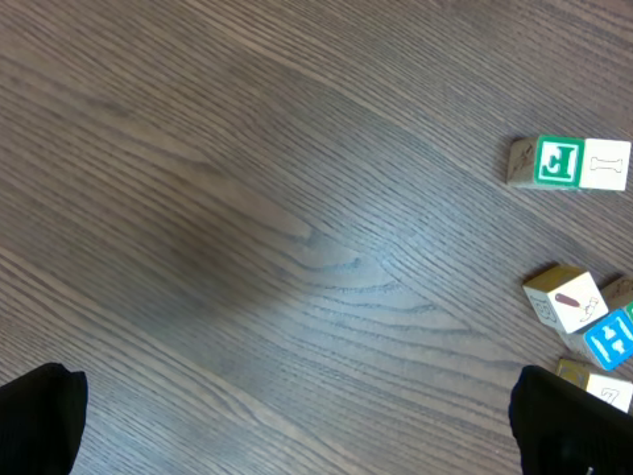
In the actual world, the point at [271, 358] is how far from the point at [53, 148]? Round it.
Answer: Approximately 0.21 metres.
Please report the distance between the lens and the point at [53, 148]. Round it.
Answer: 0.28 metres or so.
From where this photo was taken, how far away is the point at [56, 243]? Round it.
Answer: Depth: 0.28 metres.
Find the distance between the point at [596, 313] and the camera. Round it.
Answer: It's 0.29 metres away.
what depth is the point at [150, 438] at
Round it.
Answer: Roughly 0.29 metres from the viewpoint.
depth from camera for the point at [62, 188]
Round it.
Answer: That's 0.28 metres.
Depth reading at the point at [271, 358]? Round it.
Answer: Close to 0.30 metres.
